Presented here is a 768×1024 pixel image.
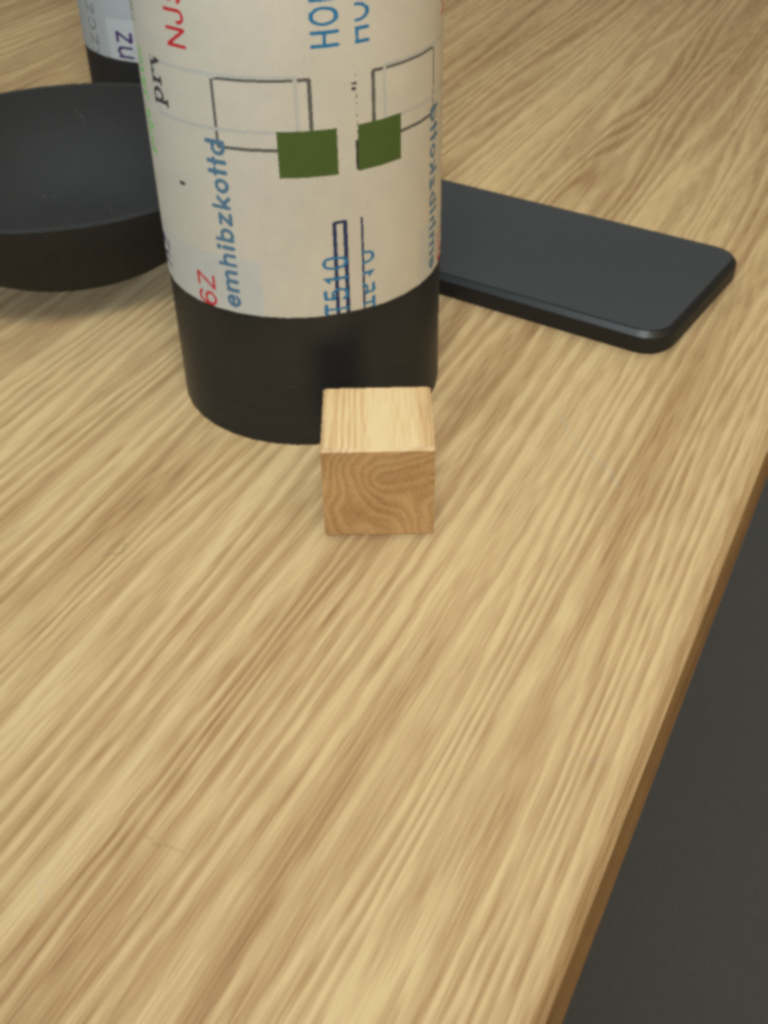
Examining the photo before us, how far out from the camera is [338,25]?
0.811 feet

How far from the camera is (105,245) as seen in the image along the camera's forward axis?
0.346 metres

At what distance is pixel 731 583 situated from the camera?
157.1 cm

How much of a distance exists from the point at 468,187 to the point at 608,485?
177mm

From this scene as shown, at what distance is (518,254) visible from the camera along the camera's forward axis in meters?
0.385

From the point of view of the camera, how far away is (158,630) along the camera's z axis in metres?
0.259

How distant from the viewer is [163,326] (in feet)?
1.206

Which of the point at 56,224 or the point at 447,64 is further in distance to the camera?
the point at 447,64

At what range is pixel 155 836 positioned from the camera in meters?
0.216

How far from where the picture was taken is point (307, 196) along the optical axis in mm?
269

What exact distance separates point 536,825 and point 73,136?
1.111 ft

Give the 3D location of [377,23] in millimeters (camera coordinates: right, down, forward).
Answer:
(-1, -108, 251)

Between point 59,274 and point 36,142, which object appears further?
point 36,142

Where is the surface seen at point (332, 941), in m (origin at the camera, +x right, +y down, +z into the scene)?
(-0.009, 0.075, 0.199)

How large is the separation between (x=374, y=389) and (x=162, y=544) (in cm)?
6.6

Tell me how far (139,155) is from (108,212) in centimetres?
2.9

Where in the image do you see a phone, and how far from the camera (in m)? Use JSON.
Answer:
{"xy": [575, 269], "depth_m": 0.376}
